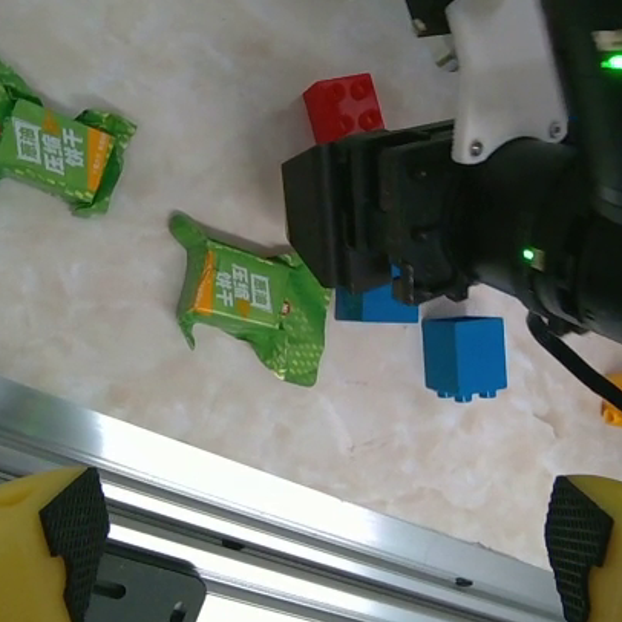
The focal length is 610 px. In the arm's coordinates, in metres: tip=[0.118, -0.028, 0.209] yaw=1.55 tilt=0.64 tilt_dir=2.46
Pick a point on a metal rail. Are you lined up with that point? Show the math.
Metal rail: at (256, 492)
Spot straight below the gripper: (144, 369)
Error right in the image ≈ 0.055 m
Error up in the image ≈ -0.064 m
Image right, in the arm's axes = (cos(yaw), sin(yaw)) = (cos(1.55), sin(1.55)) = (0.021, 1.000)
Image up, in the arm's axes = (-sin(yaw), cos(yaw)) = (-1.000, 0.021)
Move = error right × image right + error up × image up = 0.055 × (0.021, 1.000) + (-0.064) × (-1.000, 0.021) = (0.065, 0.054) m
New position = tip + move = (0.118, -0.028) + (0.065, 0.054) = (0.183, 0.026) m
Length of the move = √(0.065² + 0.054²) = 0.085 m
Lined up (within 0.02 m)? 0.085 ≥ 0.02, so no
